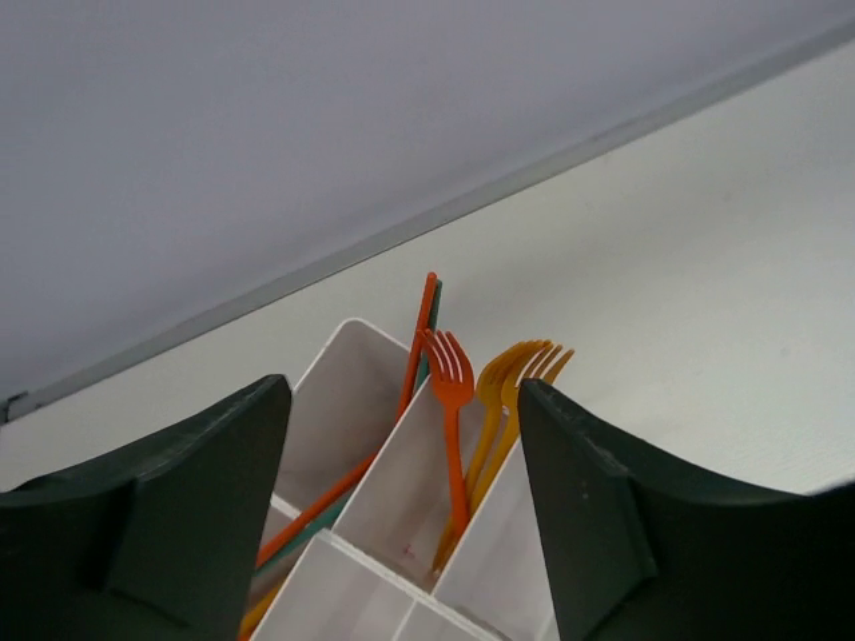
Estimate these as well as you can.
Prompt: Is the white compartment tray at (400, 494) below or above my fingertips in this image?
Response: below

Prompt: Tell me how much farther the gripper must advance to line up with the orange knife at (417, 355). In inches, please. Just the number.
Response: 2.8

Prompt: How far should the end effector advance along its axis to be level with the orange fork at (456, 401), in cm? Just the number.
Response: 5.4

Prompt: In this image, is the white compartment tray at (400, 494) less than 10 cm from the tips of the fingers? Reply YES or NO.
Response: NO

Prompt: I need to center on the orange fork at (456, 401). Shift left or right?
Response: right

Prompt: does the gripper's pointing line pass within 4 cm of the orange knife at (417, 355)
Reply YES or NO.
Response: NO

